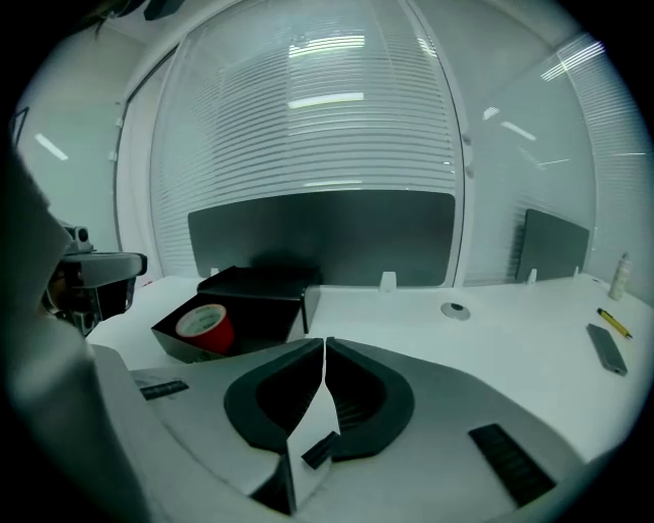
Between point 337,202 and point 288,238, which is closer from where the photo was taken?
point 337,202

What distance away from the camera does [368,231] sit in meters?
0.345

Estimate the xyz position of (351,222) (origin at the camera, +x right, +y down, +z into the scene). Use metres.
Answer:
(0.055, -0.086, 0.345)

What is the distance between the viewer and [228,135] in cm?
36.7

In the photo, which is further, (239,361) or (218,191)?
(218,191)

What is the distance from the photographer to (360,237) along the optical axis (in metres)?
0.352

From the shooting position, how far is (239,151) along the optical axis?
0.378 m

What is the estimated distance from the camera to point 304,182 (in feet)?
1.242

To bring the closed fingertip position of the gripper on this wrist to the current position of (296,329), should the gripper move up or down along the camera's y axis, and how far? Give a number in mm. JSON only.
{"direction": "down", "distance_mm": 47}

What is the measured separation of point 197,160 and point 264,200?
374mm

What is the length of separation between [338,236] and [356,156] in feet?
0.684

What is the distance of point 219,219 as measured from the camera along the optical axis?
1.296 ft

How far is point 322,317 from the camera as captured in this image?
29.7 cm

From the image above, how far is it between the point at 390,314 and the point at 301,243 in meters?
0.259

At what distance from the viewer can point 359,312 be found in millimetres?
308

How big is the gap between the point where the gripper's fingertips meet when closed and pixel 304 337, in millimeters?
159

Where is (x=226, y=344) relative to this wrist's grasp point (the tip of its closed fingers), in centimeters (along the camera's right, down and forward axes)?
(-15.5, 8.4, 9.7)

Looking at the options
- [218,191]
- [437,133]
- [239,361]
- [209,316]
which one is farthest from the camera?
[218,191]

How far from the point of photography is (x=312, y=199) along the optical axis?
343 mm

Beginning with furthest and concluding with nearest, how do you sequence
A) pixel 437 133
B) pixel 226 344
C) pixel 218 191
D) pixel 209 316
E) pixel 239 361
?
pixel 218 191
pixel 437 133
pixel 209 316
pixel 226 344
pixel 239 361

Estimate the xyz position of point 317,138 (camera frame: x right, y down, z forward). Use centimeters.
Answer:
(-2.6, -31.7, 34.1)

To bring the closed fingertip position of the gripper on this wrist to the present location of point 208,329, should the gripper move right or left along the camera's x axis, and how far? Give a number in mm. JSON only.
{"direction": "left", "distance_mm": 165}

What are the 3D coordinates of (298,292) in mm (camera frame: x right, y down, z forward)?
(-47, 55, 250)

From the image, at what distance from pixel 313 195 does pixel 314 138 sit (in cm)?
17.0

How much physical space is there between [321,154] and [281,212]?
0.184 m

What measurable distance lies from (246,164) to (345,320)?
0.497 m

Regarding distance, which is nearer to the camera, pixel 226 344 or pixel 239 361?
pixel 239 361
